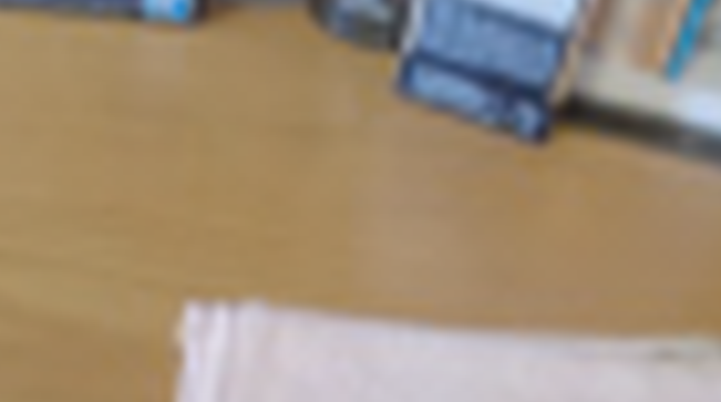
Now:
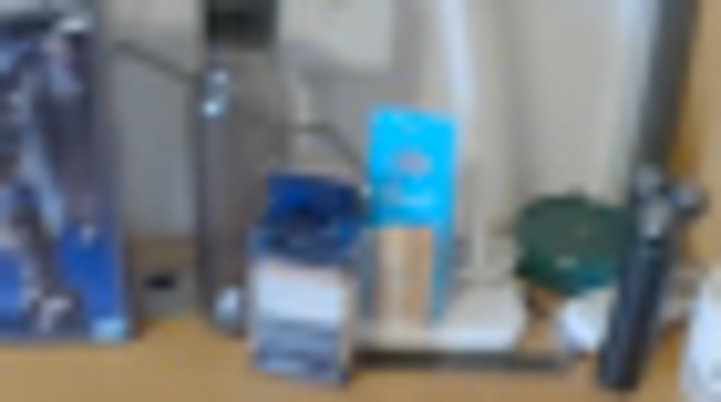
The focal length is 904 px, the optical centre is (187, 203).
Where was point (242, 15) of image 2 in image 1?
out of view
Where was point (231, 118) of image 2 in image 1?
out of view
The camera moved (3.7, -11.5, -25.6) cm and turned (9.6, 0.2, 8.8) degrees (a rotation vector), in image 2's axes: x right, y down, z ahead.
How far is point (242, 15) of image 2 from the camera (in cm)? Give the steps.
Match in image 1: out of view, so can't triangulate
Depth ≈ 56.8 cm
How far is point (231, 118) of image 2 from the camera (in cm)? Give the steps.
Match in image 1: out of view, so can't triangulate
Depth ≈ 59.6 cm
